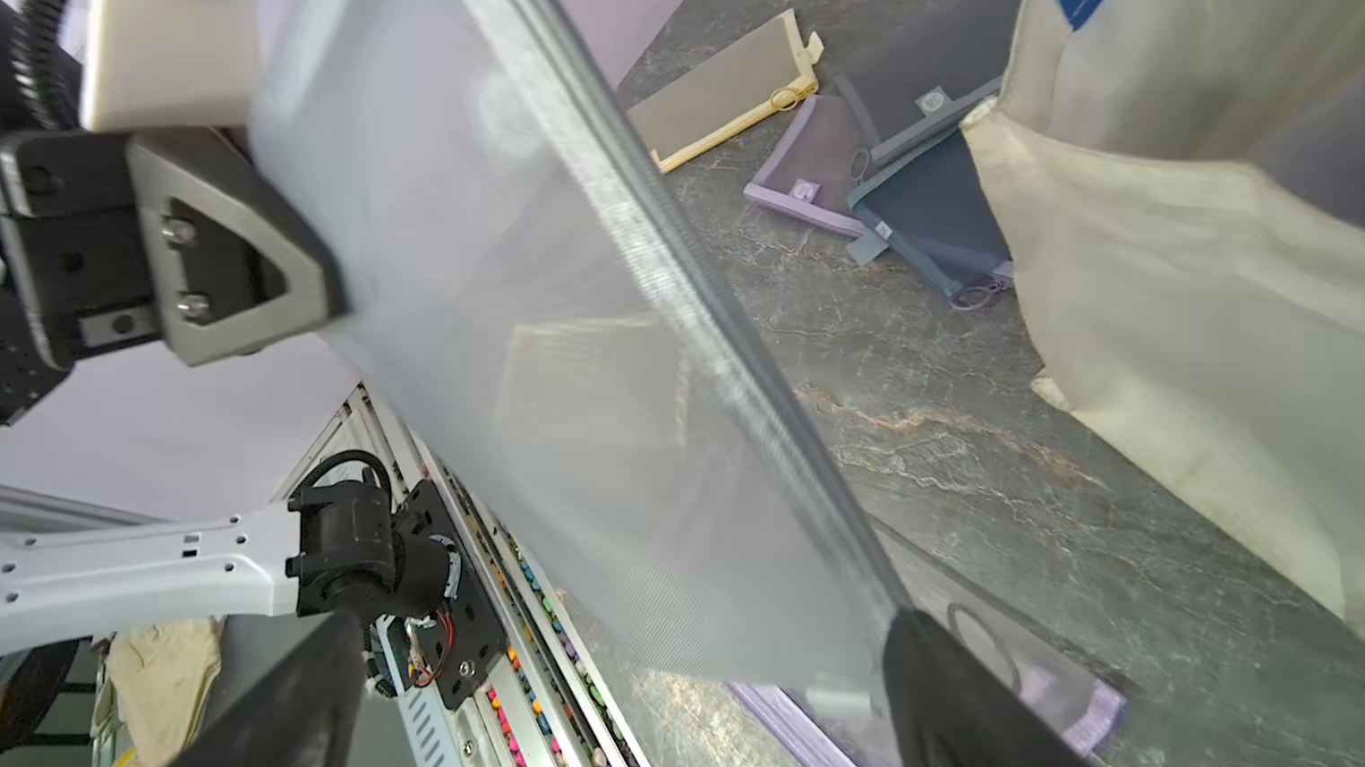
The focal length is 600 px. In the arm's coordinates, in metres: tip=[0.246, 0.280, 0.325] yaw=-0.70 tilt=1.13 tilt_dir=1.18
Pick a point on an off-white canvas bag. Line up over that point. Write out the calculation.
Off-white canvas bag: pixel (1247, 250)
Spot straight below the gripper: (952, 710)
Gap right in the picture ≈ 0.132 m
Gap up in the picture ≈ 0.097 m
Picture right, in the arm's axes = (cos(yaw), sin(yaw)) = (cos(-0.70), sin(-0.70)) = (0.765, -0.644)
Picture up, in the arm's axes = (-sin(yaw), cos(yaw)) = (0.644, 0.765)
Move = gap right * picture right + gap up * picture up = 0.132 * (0.765, -0.644) + 0.097 * (0.644, 0.765) = (0.163, -0.011) m
Goal = tip + move = (0.246, 0.280) + (0.163, -0.011) = (0.409, 0.269) m
Length of the move = sqrt(0.163^2 + (-0.011)^2) = 0.163 m
Lined up to begin with (within 0.02 m)? 0.163 >= 0.02, so no
